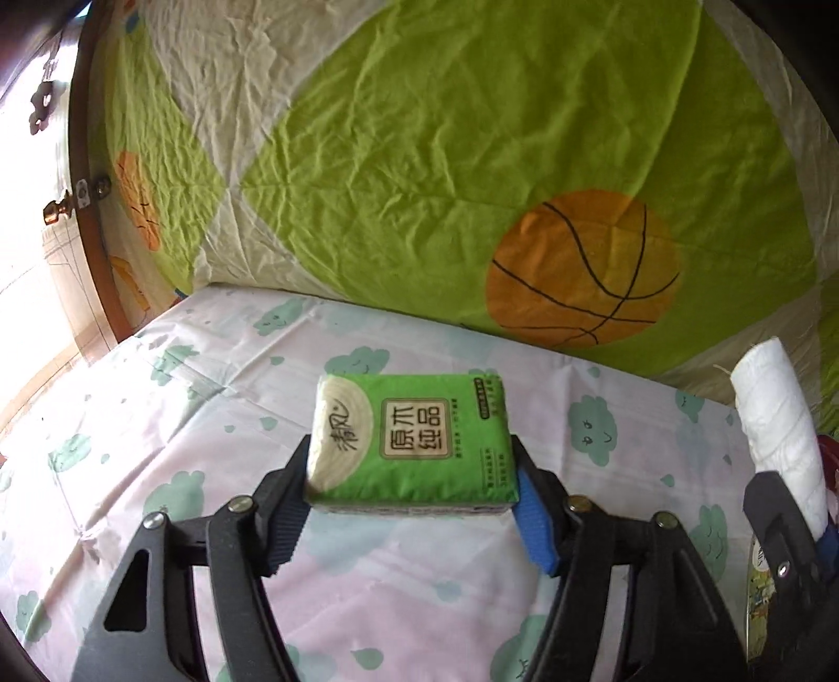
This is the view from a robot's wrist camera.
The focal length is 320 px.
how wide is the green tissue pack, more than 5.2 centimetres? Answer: yep
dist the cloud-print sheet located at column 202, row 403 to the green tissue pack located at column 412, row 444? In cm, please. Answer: 21.6 centimetres
